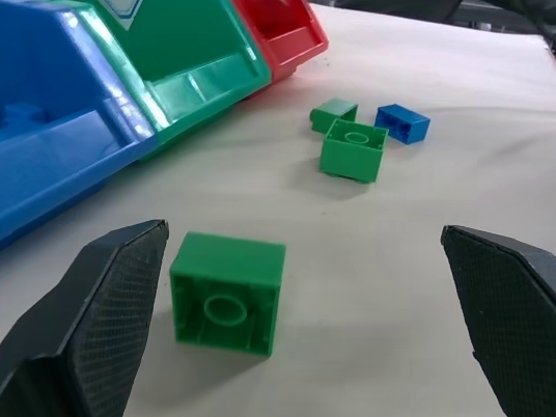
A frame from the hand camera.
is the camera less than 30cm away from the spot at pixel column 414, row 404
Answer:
Yes.
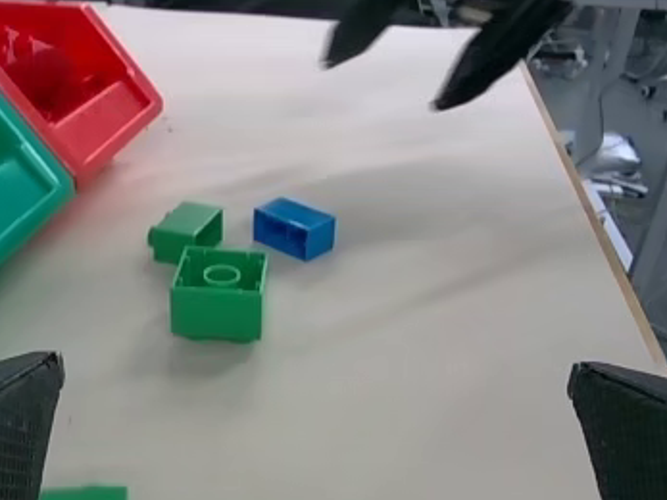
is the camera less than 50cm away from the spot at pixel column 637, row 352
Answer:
Yes.
